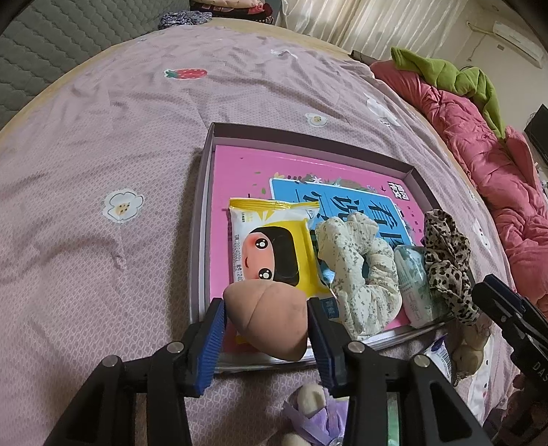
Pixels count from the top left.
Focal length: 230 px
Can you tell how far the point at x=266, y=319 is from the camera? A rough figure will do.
0.10 m

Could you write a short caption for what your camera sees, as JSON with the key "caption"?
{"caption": "A gripper holding a peach-coloured item over a box of assorted things on a bed"}

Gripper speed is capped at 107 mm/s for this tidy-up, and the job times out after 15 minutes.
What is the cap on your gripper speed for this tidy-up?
My gripper speed is capped at 107 mm/s.

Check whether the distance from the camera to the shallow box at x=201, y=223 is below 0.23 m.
Yes

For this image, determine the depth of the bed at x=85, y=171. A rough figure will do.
0.16 m

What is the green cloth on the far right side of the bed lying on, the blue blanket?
No, the blanket under it is pink.

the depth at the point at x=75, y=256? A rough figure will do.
0.12 m

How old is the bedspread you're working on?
I can't tell its age from a photo.

